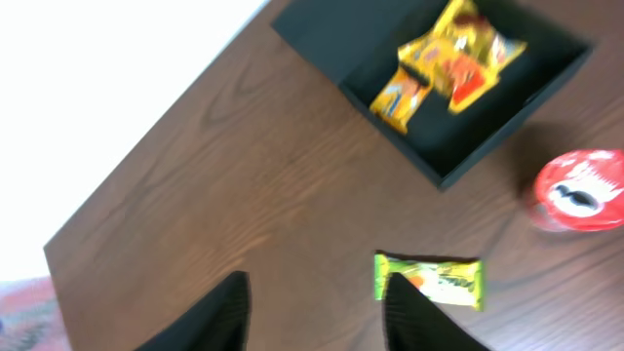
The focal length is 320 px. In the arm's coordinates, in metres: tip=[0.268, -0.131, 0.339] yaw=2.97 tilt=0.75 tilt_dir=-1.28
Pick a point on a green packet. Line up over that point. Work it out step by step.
Green packet: pixel (449, 282)
Where the gripper would land: (415, 252)
Offset right in the picture ≈ 0.039 m
Offset up in the picture ≈ -0.033 m
Picture right, in the arm's axes = (cos(yaw), sin(yaw)) = (cos(2.97), sin(2.97)) = (-0.985, 0.171)
Picture up, in the arm's axes = (-sin(yaw), cos(yaw)) = (-0.171, -0.985)
Move = offset right · picture right + offset up · picture up = 0.039 · (-0.985, 0.171) + (-0.033) · (-0.171, -0.985) = (-0.033, 0.039) m
Goal = tip + move = (0.268, -0.131) + (-0.033, 0.039) = (0.235, -0.092) m
Distance to move = √((-0.033)² + 0.039²) = 0.051 m
Lined up to begin with (within 0.02 m)? 0.051 ≥ 0.02, so no
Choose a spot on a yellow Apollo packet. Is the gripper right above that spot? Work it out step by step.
Yellow Apollo packet: pixel (400, 98)
Where the gripper would land: (415, 252)
Offset right in the picture ≈ -0.006 m
Offset up in the picture ≈ 0.201 m
Picture right, in the arm's axes = (cos(yaw), sin(yaw)) = (cos(2.97), sin(2.97)) = (-0.985, 0.171)
Picture up, in the arm's axes = (-sin(yaw), cos(yaw)) = (-0.171, -0.985)
Move = offset right · picture right + offset up · picture up = -0.006 · (-0.985, 0.171) + 0.201 · (-0.171, -0.985) = (-0.028, -0.199) m
Goal = tip + move = (0.268, -0.131) + (-0.028, -0.199) = (0.240, -0.330) m
Distance to move = √((-0.028)² + (-0.199)²) = 0.201 m
Lined up (within 0.02 m)? 0.201 ≥ 0.02, so no
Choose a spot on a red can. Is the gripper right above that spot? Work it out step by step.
Red can: pixel (577, 196)
Where the gripper would land: (415, 252)
Offset right in the picture ≈ 0.148 m
Offset up in the picture ≈ 0.054 m
Picture right, in the arm's axes = (cos(yaw), sin(yaw)) = (cos(2.97), sin(2.97)) = (-0.985, 0.171)
Picture up, in the arm's axes = (-sin(yaw), cos(yaw)) = (-0.171, -0.985)
Move = offset right · picture right + offset up · picture up = 0.148 · (-0.985, 0.171) + 0.054 · (-0.171, -0.985) = (-0.155, -0.028) m
Goal = tip + move = (0.268, -0.131) + (-0.155, -0.028) = (0.113, -0.159) m
Distance to move = √((-0.155)² + (-0.028)²) = 0.158 m
Lined up (within 0.02 m)? 0.158 ≥ 0.02, so no
